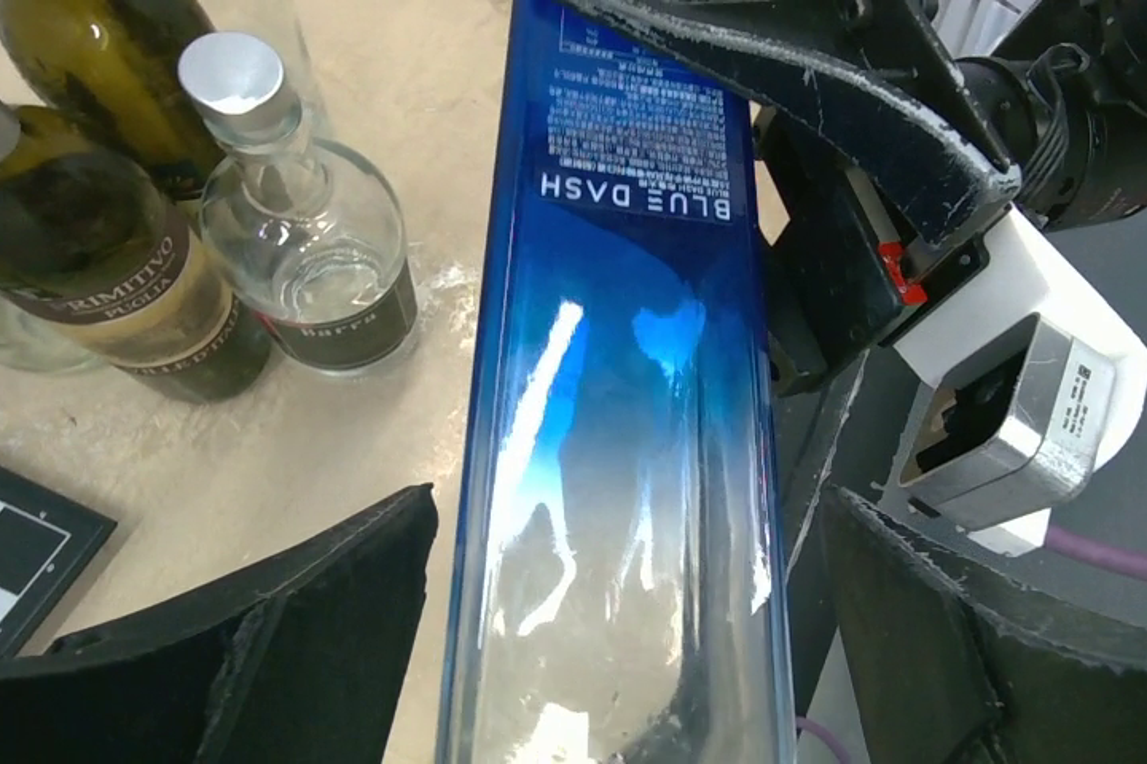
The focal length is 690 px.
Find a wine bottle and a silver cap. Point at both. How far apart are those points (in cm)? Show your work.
Wine bottle: at (93, 255), depth: about 26.4 cm
Silver cap: at (233, 78), depth: about 23.6 cm
Offset in the image plane: about 9.2 cm
Depth offset = 26.4 - 23.6 = 2.8 cm
Distance = sqrt(offset in the image plane^2 + depth offset^2) = sqrt(9.2^2 + 2.8^2) = 9.6 cm
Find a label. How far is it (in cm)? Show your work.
Pixel: (336, 346)
Edges: (287, 351), (416, 303)
Apparent size = sqrt((416 - 287)^2 + (351 - 303)^2) = 138 px
Physical size: about 7.5 cm
Distance = focal length * physical size / apparent size = 690 * 7.5 / 138 = 37.5 cm
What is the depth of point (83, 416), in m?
0.404
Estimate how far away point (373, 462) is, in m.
0.438
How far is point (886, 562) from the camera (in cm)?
10.6
